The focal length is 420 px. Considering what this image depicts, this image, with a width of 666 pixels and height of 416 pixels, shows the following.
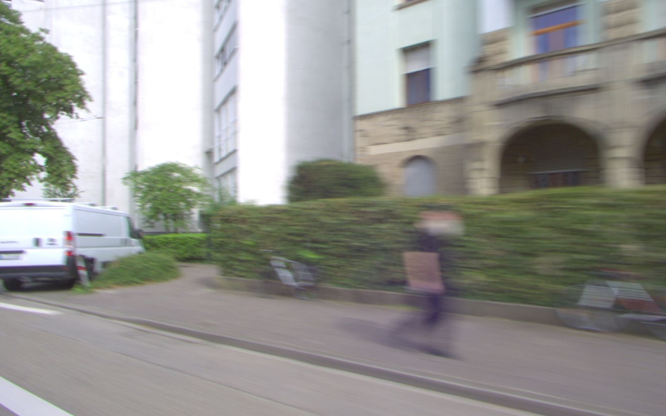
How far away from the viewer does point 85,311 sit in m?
8.62

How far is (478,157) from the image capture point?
34.6ft

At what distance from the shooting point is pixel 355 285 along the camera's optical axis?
8.01 m

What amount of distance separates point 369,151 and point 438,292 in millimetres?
10673

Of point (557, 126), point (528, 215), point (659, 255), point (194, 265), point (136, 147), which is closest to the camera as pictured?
point (659, 255)

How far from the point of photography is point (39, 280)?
1194 centimetres

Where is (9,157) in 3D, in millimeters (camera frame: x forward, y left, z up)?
(18731, 13461, 1984)

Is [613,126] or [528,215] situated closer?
[528,215]

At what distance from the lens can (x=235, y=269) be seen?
33.8 feet

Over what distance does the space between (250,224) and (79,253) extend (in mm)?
4301

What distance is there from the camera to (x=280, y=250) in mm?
9235

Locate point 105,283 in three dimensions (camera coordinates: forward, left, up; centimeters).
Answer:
(1159, 602, -194)

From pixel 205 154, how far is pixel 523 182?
64.7 feet

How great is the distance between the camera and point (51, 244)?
11.2m

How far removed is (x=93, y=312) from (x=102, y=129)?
102 feet

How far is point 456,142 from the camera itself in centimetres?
1306

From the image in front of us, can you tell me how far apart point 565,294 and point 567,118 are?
514cm

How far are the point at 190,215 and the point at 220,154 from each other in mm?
4462

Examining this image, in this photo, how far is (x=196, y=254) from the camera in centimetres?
1869

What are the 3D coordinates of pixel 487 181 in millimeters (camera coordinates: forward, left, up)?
(10454, -3917, 664)

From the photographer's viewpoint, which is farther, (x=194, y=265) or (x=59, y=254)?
(x=194, y=265)

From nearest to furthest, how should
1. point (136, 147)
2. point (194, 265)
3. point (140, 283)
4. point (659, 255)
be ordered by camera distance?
point (659, 255) → point (140, 283) → point (194, 265) → point (136, 147)

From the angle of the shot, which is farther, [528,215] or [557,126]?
[557,126]
